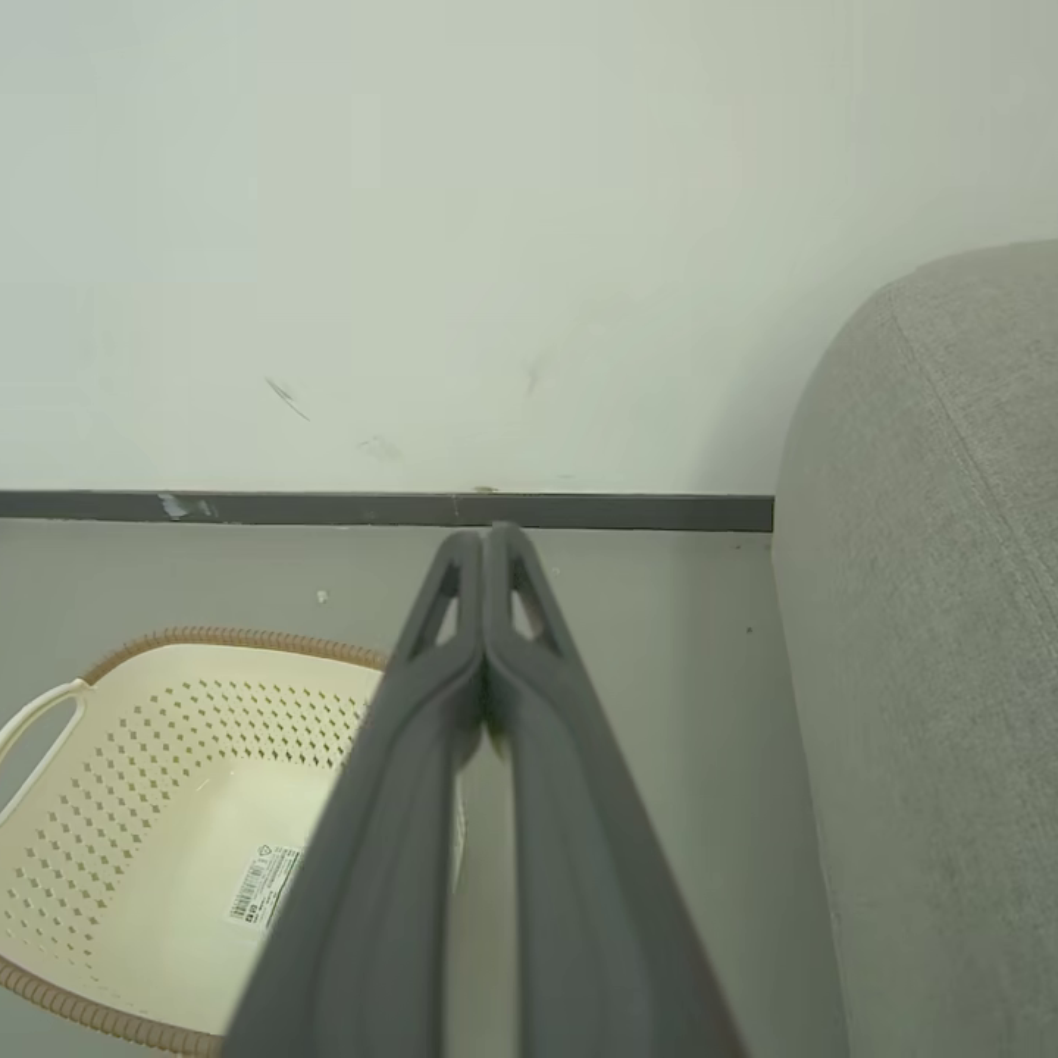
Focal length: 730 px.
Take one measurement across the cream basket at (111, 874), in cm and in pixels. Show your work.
Actual size: about 23.9 cm
Edges: (52, 1012), (218, 629)
Size in the image = sqrt((218 - 52)^2 + (1012 - 629)^2) = 417 px
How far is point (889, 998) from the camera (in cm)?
26.4
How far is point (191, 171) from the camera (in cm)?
58.1
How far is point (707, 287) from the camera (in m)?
0.550
